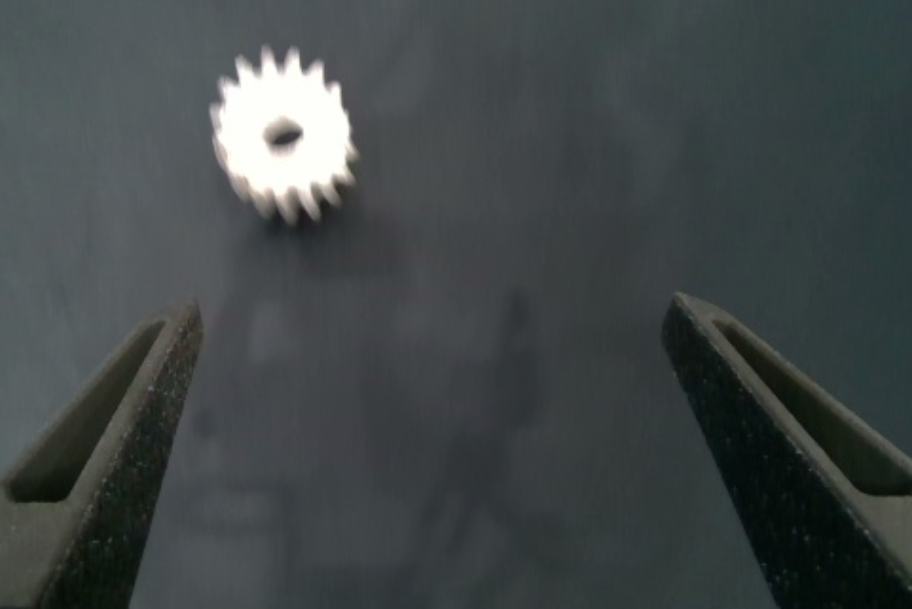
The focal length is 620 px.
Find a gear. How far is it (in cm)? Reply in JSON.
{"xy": [285, 150], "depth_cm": 19.4}
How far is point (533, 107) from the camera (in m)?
0.223
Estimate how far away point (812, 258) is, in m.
0.244
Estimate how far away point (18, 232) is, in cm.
21.4
